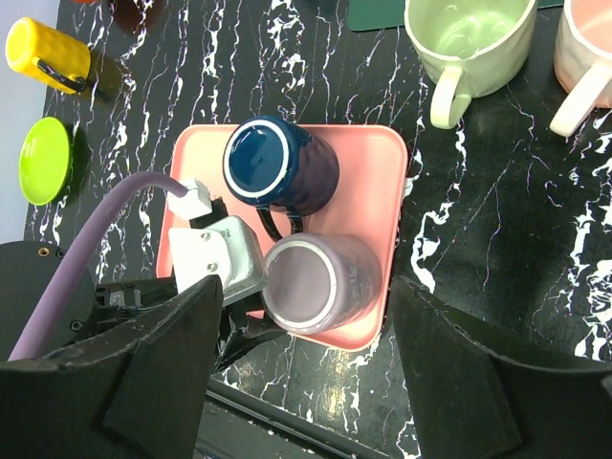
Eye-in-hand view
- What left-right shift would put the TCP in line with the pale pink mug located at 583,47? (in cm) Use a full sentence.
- With respect to the gripper tips, the lateral displacement of the pale pink mug located at 583,47 is 17 cm to the right.
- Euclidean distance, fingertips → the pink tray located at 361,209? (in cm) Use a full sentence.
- The Euclidean distance from the gripper fingertips to the pink tray is 23 cm.
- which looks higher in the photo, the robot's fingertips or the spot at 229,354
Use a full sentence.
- In the photo, the robot's fingertips appear higher than the spot at 229,354.
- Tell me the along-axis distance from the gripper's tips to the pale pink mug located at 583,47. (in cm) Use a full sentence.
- The approach-axis offset between the TCP and the pale pink mug located at 583,47 is 15 cm.
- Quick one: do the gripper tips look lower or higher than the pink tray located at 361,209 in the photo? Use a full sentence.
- The gripper tips are lower in the photo.
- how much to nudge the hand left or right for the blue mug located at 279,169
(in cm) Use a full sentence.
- Seen from the wrist camera, the blue mug located at 279,169 is offset from the fingertips by 2 cm to the left.
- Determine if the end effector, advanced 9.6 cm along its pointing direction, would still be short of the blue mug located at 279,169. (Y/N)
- Y
